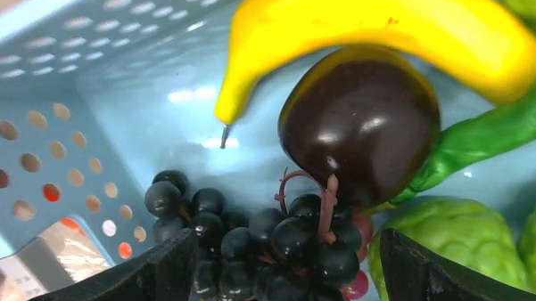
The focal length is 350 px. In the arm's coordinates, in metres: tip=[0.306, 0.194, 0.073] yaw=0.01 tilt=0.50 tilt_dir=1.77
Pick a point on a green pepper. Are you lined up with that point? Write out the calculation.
Green pepper: pixel (499, 133)
Going straight down, the gripper lands at: (288, 236)
Error right in the image ≈ 0.076 m
Error up in the image ≈ 0.046 m
Image right, in the arm's axes = (cos(yaw), sin(yaw)) = (cos(0.01), sin(0.01)) = (1.000, 0.010)
Image up, in the arm's axes = (-sin(yaw), cos(yaw)) = (-0.010, 1.000)
Move = error right * image right + error up * image up = 0.076 * (1.000, 0.010) + 0.046 * (-0.010, 1.000) = (0.076, 0.047) m
Goal = tip + move = (0.306, 0.194) + (0.076, 0.047) = (0.382, 0.241) m
Length of the move = sqrt(0.076^2 + 0.047^2) = 0.089 m
Lined up (within 0.02 m)? 0.089 >= 0.02, so no
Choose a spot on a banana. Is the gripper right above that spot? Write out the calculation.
Banana: pixel (375, 26)
Going straight down, the gripper lands at: (288, 236)
Error right in the image ≈ 0.031 m
Error up in the image ≈ 0.082 m
Image right, in the arm's axes = (cos(yaw), sin(yaw)) = (cos(0.01), sin(0.01)) = (1.000, 0.010)
Image up, in the arm's axes = (-sin(yaw), cos(yaw)) = (-0.010, 1.000)
Move = error right * image right + error up * image up = 0.031 * (1.000, 0.010) + 0.082 * (-0.010, 1.000) = (0.030, 0.082) m
Goal = tip + move = (0.306, 0.194) + (0.030, 0.082) = (0.336, 0.276) m
Length of the move = sqrt(0.030^2 + 0.082^2) = 0.087 m
Lined up (within 0.02 m)? 0.087 >= 0.02, so no
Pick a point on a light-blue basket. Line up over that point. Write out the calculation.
Light-blue basket: pixel (107, 36)
Going straight down, the gripper lands at: (288, 236)
Error right in the image ≈ -0.069 m
Error up in the image ≈ 0.079 m
Image right, in the arm's axes = (cos(yaw), sin(yaw)) = (cos(0.01), sin(0.01)) = (1.000, 0.010)
Image up, in the arm's axes = (-sin(yaw), cos(yaw)) = (-0.010, 1.000)
Move = error right * image right + error up * image up = -0.069 * (1.000, 0.010) + 0.079 * (-0.010, 1.000) = (-0.070, 0.078) m
Goal = tip + move = (0.306, 0.194) + (-0.070, 0.078) = (0.236, 0.272) m
Length of the move = sqrt((-0.070)^2 + 0.078^2) = 0.105 m
Lined up before moving (within 0.02 m)? 0.105 >= 0.02, so no
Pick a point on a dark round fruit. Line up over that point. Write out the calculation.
Dark round fruit: pixel (360, 119)
Going straight down, the gripper lands at: (288, 236)
Error right in the image ≈ 0.027 m
Error up in the image ≈ 0.051 m
Image right, in the arm's axes = (cos(yaw), sin(yaw)) = (cos(0.01), sin(0.01)) = (1.000, 0.010)
Image up, in the arm's axes = (-sin(yaw), cos(yaw)) = (-0.010, 1.000)
Move = error right * image right + error up * image up = 0.027 * (1.000, 0.010) + 0.051 * (-0.010, 1.000) = (0.026, 0.051) m
Goal = tip + move = (0.306, 0.194) + (0.026, 0.051) = (0.332, 0.245) m
Length of the move = sqrt(0.026^2 + 0.051^2) = 0.057 m
Lined up before moving (within 0.02 m)? 0.057 >= 0.02, so no
